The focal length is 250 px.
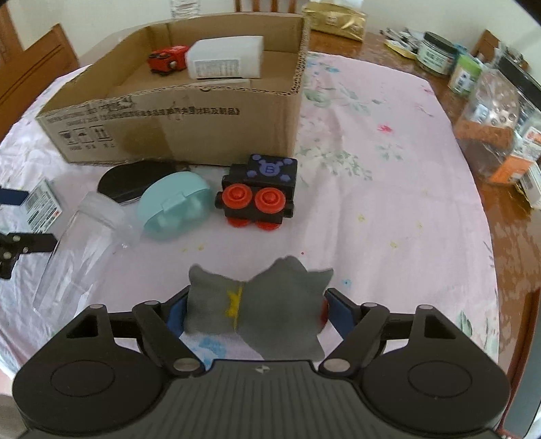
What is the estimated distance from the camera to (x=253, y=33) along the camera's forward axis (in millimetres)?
296

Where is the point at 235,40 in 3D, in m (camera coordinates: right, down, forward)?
(-0.039, -0.212, 0.243)

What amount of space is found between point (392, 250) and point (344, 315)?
9.6 cm

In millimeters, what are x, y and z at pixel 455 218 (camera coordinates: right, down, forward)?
(173, -3, 191)

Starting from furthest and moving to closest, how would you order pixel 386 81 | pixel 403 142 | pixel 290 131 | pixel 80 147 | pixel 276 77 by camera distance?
pixel 386 81 > pixel 276 77 > pixel 403 142 > pixel 80 147 > pixel 290 131

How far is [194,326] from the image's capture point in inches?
4.56

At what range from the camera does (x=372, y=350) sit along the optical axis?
0.064 m

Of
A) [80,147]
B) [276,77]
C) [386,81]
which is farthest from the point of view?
[386,81]

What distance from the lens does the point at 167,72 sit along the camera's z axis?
0.271 m

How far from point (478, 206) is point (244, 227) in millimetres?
237

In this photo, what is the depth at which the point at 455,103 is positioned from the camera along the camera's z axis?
31.0cm

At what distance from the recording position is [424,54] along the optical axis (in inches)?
13.37

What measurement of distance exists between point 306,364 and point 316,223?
136 millimetres

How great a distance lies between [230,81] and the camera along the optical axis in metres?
0.251

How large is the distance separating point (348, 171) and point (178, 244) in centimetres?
15.2

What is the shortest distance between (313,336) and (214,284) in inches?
2.20

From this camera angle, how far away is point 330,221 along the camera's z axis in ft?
0.611

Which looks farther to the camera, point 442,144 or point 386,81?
point 386,81

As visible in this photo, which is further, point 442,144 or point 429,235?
point 442,144

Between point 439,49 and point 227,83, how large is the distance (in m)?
0.399

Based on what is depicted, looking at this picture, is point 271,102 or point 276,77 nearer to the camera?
point 271,102

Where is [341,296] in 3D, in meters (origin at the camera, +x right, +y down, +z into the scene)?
(0.034, 0.037, 0.115)

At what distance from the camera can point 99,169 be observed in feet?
0.692
